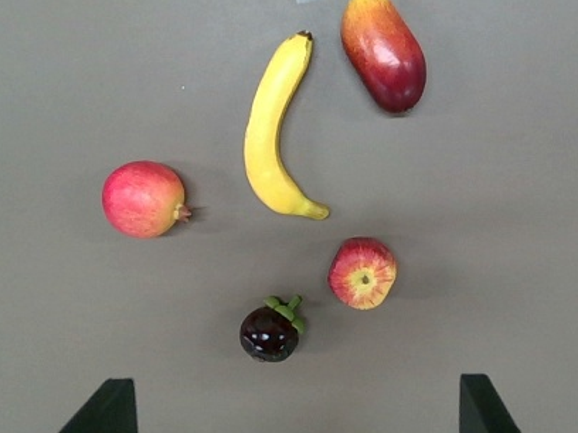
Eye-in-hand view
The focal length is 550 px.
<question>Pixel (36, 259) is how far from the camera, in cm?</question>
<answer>It's about 63.1 centimeters away.</answer>
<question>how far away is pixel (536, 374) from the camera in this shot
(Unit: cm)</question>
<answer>It's about 60.0 centimeters away.</answer>
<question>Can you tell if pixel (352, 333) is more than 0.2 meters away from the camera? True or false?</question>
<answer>True.</answer>
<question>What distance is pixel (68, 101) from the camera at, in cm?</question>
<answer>Maybe 58.6 centimeters.</answer>
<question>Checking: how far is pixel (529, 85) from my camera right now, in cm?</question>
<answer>Its depth is about 53.2 centimeters.</answer>
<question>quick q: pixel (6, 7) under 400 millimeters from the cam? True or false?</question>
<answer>False.</answer>
